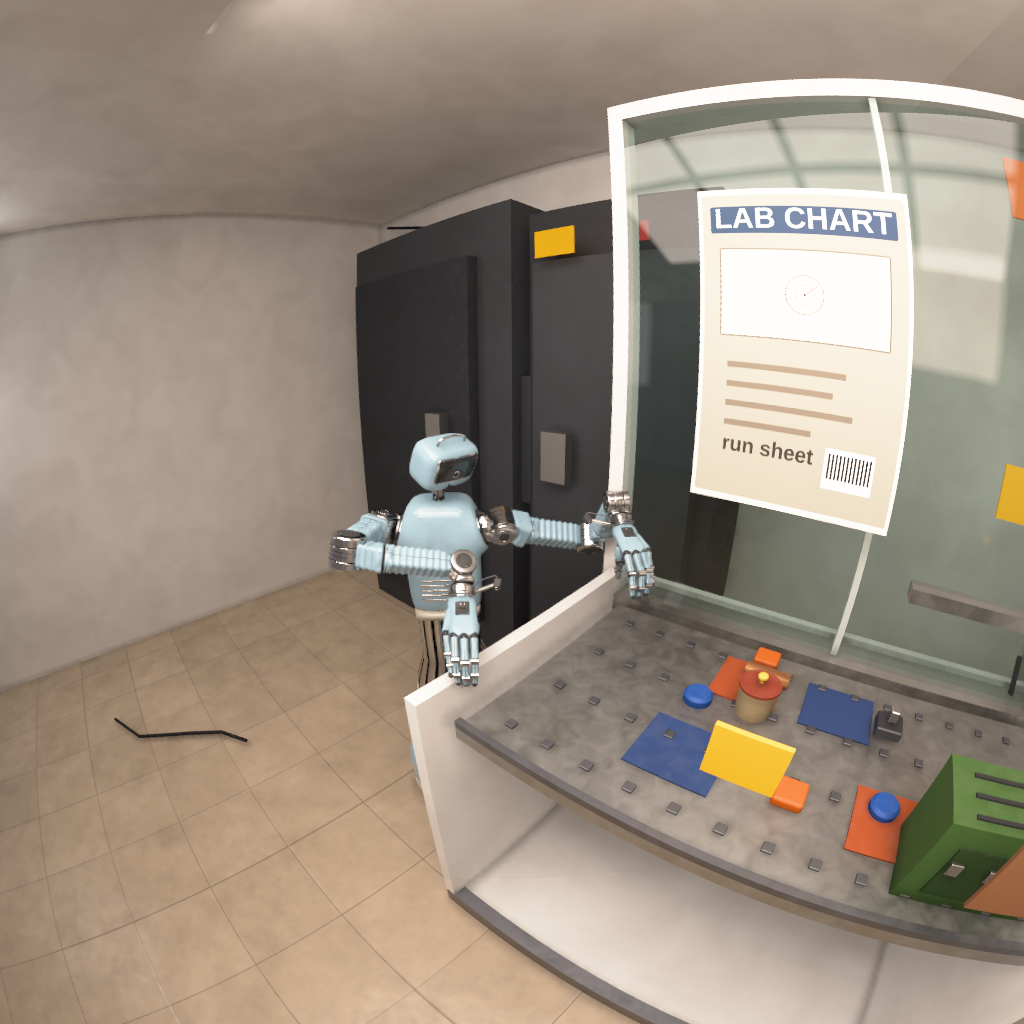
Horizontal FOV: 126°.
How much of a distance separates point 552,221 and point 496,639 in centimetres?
230.9

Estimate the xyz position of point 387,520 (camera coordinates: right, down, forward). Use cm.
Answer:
(-36.8, 2.5, 134.9)

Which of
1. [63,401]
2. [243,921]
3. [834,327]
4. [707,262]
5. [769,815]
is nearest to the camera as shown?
[769,815]

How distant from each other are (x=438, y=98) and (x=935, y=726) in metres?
2.87

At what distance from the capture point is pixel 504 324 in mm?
2134

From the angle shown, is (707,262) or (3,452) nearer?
(707,262)

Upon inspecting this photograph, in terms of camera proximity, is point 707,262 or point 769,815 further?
point 707,262

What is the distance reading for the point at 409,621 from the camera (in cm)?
315.4

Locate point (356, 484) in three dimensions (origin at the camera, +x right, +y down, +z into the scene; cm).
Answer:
(-136.2, -24.1, 393.2)

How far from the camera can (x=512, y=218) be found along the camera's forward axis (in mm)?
1940

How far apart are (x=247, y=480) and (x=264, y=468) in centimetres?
16.7

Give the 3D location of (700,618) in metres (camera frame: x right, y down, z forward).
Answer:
(0.589, 0.333, 1.353)

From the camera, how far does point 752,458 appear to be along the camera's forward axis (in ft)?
3.34

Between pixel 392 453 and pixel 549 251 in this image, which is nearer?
pixel 549 251

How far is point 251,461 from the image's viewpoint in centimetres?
314.8

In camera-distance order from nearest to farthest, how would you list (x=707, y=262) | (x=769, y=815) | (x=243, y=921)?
(x=769, y=815) → (x=707, y=262) → (x=243, y=921)

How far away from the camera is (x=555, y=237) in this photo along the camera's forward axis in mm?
1687

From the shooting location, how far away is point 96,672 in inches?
85.98

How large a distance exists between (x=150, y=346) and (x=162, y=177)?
1167 mm

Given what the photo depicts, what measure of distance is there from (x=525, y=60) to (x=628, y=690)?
2.21m

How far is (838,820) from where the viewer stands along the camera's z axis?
2.000ft

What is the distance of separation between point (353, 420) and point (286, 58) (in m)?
2.97

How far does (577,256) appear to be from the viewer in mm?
1808
